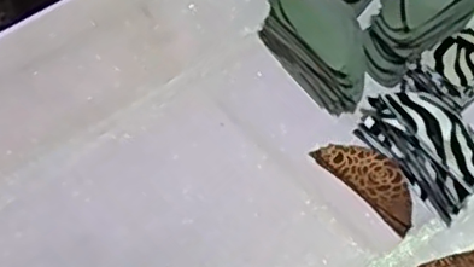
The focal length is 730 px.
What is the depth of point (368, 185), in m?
0.676
